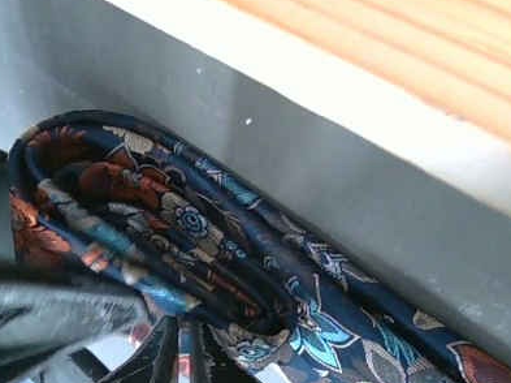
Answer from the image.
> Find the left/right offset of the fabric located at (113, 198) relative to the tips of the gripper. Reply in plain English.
Measured sideways from the fingers, the position of the fabric is 0.021 m to the left.
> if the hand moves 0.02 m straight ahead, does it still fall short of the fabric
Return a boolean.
true
